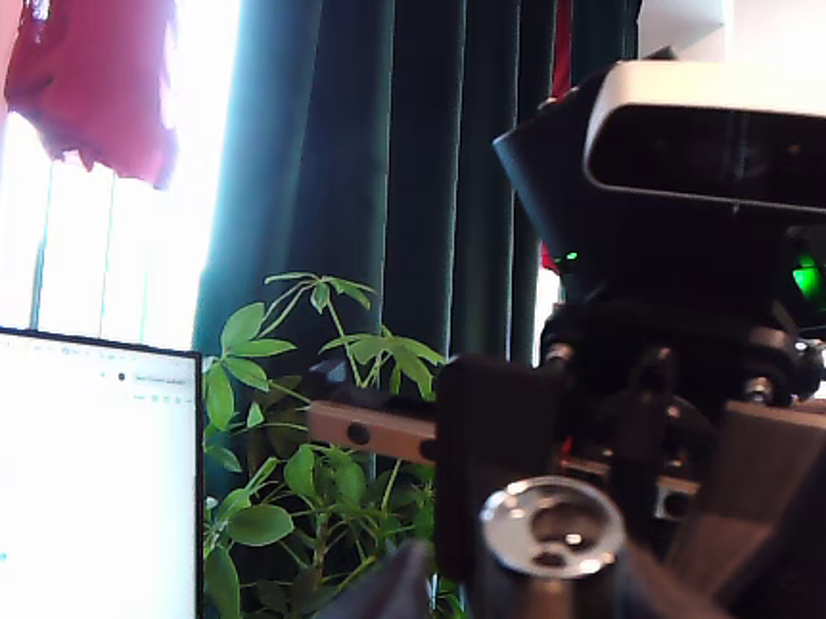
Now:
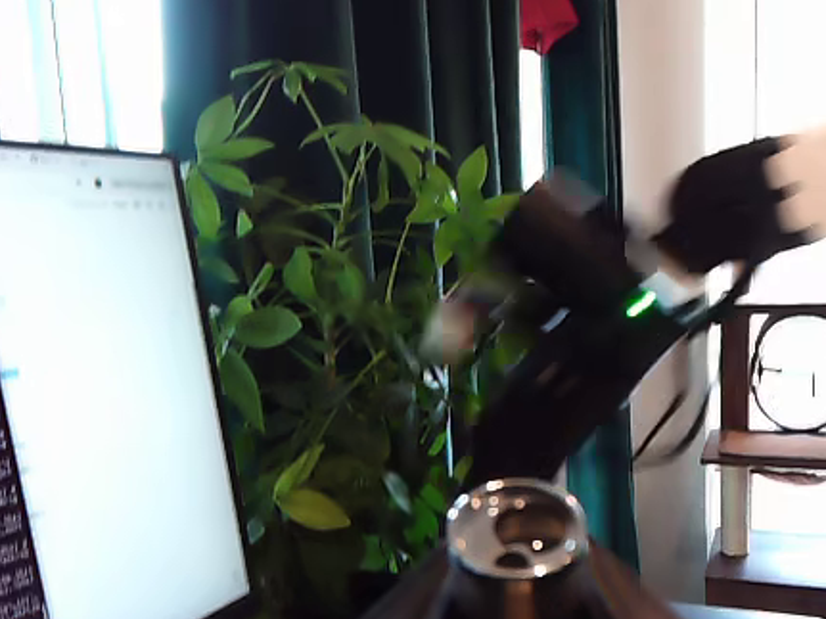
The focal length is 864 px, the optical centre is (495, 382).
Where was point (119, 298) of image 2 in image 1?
[121, 487]
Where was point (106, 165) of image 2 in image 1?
[132, 360]
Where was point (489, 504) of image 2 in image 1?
moved
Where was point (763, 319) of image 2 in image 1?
hidden
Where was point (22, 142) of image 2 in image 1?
[56, 334]
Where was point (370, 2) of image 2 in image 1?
[403, 225]
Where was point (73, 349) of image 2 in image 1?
[66, 536]
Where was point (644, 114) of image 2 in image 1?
hidden
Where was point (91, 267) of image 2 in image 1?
[99, 456]
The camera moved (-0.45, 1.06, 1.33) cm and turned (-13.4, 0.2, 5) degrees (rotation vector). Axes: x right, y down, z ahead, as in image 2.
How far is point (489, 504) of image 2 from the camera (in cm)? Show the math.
Match in image 1: it moved, so can't triangulate
Depth ~ 11.3 cm
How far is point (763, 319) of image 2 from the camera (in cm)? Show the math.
Match in image 1: hidden, so can't triangulate
Depth ~ 218.2 cm
